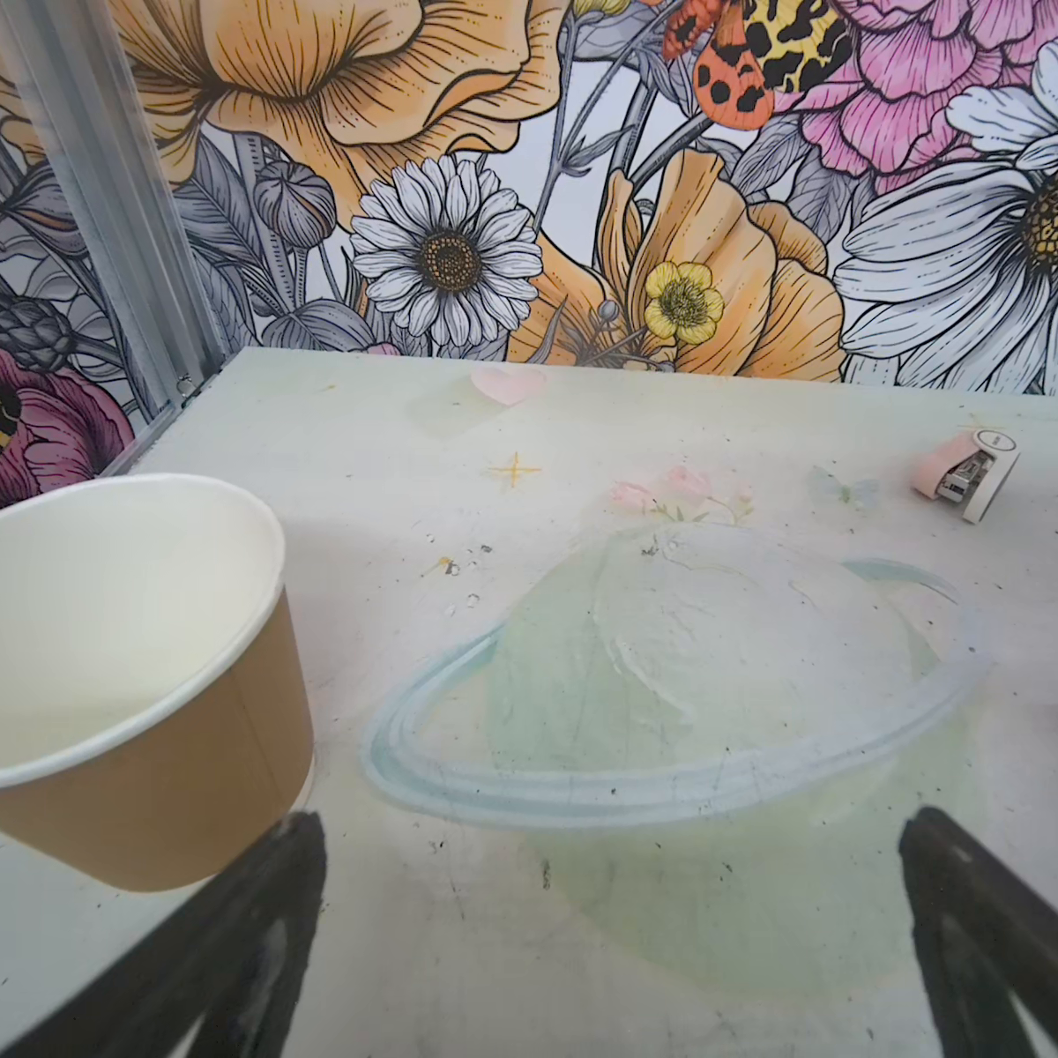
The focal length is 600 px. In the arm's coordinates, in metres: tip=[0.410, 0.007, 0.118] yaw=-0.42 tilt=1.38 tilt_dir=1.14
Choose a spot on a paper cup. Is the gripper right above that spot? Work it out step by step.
Paper cup: at (63, 674)
Spot straight below the gripper: (583, 1048)
Offset right in the picture ≈ -0.155 m
Offset up in the picture ≈ 0.068 m
Picture right, in the arm's axes = (cos(yaw), sin(yaw)) = (cos(-0.42), sin(-0.42)) = (0.913, -0.408)
Picture up, in the arm's axes = (-sin(yaw), cos(yaw)) = (0.408, 0.913)
Move = offset right × picture right + offset up × picture up = -0.155 × (0.913, -0.408) + 0.068 × (0.408, 0.913) = (-0.114, 0.125) m
New position = tip + move = (0.410, 0.007) + (-0.114, 0.125) = (0.296, 0.132) m
Length of the move = √((-0.114)² + 0.125²) = 0.169 m
Lined up (within 0.02 m)? 0.169 ≥ 0.02, so no
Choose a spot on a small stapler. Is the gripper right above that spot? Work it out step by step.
Small stapler: at (963, 472)
Spot straight below the gripper: (583, 1048)
Offset right in the picture ≈ 0.205 m
Offset up in the picture ≈ 0.231 m
Picture right, in the arm's axes = (cos(yaw), sin(yaw)) = (cos(-0.42), sin(-0.42)) = (0.913, -0.408)
Picture up, in the arm's axes = (-sin(yaw), cos(yaw)) = (0.408, 0.913)
Move = offset right × picture right + offset up × picture up = 0.205 × (0.913, -0.408) + 0.231 × (0.408, 0.913) = (0.281, 0.127) m
New position = tip + move = (0.410, 0.007) + (0.281, 0.127) = (0.691, 0.134) m
Length of the move = √(0.281² + 0.127²) = 0.308 m
Lined up (within 0.02 m)? 0.308 ≥ 0.02, so no
